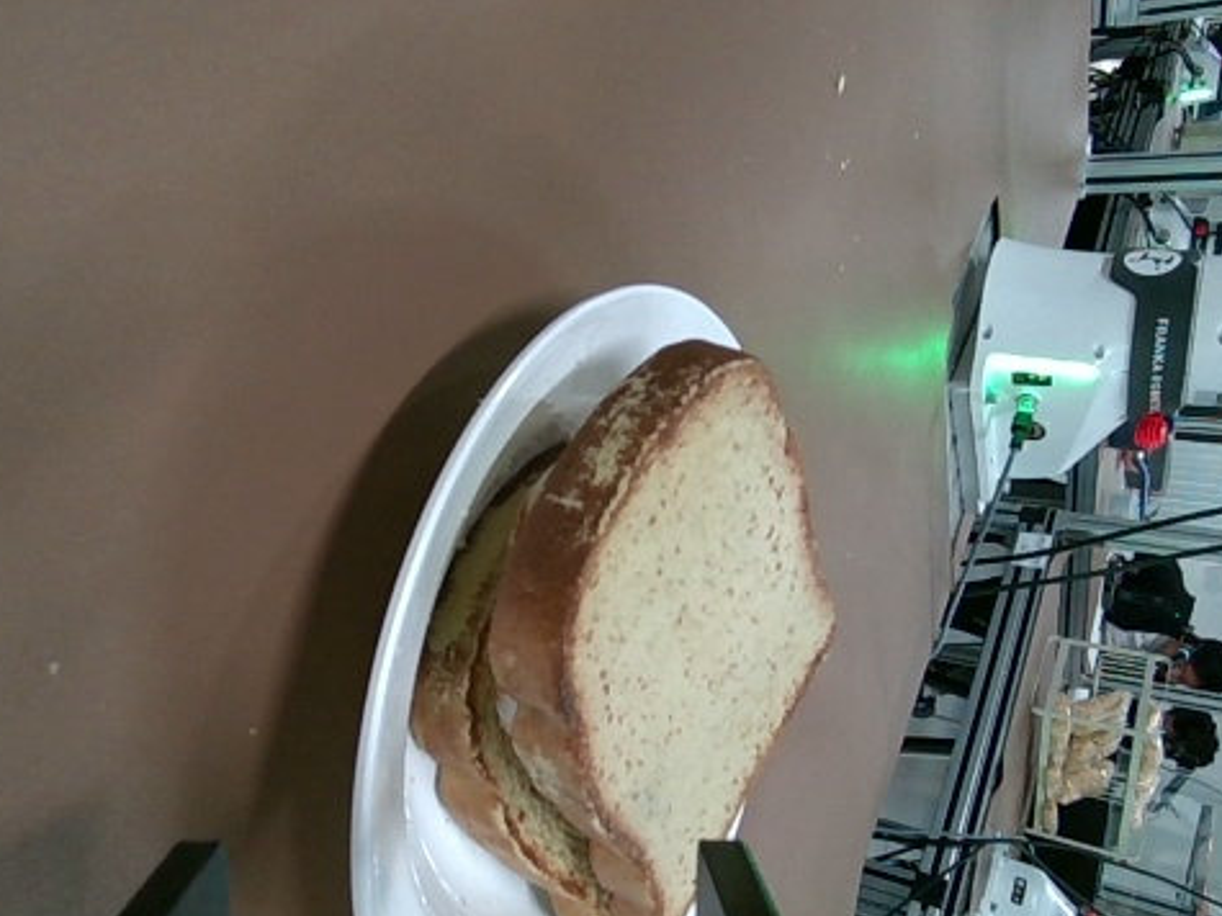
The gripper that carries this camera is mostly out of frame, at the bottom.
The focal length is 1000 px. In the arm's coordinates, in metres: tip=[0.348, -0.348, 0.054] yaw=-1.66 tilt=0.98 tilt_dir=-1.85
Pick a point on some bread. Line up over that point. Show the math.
Bread: pixel (662, 605)
Spot straight below the gripper: (217, 774)
Error right in the image ≈ 0.081 m
Error up in the image ≈ 0.021 m
Image right, in the arm's axes = (cos(yaw), sin(yaw)) = (cos(-1.66), sin(-1.66)) = (-0.089, -0.996)
Image up, in the arm's axes = (-sin(yaw), cos(yaw)) = (0.996, -0.089)
Move = error right · image right + error up · image up = 0.081 · (-0.089, -0.996) + 0.021 · (0.996, -0.089) = (0.014, -0.083) m
Goal = tip + move = (0.348, -0.348) + (0.014, -0.083) = (0.362, -0.431) m
Length of the move = √(0.014² + (-0.083)²) = 0.084 m
Lined up before the move (within 0.02 m)? 0.084 ≥ 0.02, so no
